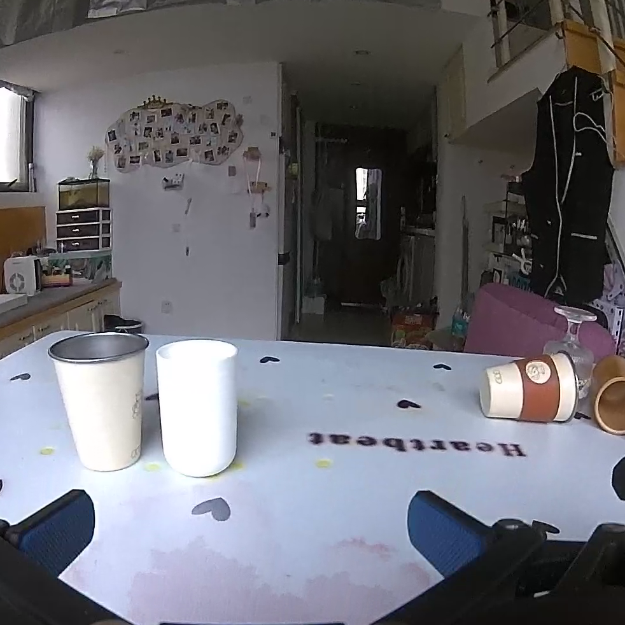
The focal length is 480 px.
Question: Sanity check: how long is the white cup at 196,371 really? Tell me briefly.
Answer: I make the white cup at 196,371 about 108 millimetres.

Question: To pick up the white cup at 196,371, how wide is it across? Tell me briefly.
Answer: 58 millimetres wide.

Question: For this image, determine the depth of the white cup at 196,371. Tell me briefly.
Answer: It's roughly 335 millimetres from the lens.

